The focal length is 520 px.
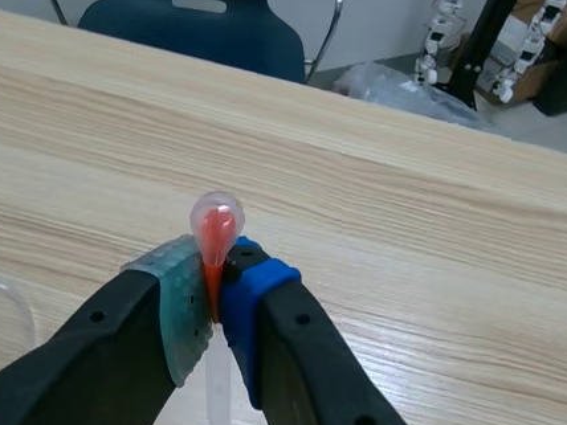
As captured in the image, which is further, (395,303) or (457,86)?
(457,86)

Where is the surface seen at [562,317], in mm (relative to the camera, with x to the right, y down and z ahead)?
(177, 67, 328)

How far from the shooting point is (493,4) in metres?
1.50

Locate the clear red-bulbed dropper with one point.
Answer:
(215, 216)

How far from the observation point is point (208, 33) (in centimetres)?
100.8

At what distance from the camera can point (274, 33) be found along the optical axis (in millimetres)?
1029

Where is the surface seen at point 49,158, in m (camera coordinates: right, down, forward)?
(-0.155, -0.036, 0.339)

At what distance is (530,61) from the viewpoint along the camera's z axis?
1.61 meters

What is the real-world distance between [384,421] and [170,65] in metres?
0.41

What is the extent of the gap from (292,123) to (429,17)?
1.42 m

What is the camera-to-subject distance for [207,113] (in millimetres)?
398

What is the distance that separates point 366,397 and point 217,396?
0.20m

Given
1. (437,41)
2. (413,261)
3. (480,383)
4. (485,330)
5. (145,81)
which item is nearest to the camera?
(480,383)

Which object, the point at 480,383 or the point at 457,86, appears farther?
the point at 457,86

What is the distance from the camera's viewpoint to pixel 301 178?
0.37m

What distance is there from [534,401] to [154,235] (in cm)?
23.8

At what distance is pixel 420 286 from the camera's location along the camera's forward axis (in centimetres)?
32.3

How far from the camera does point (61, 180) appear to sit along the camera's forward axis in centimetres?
32.8
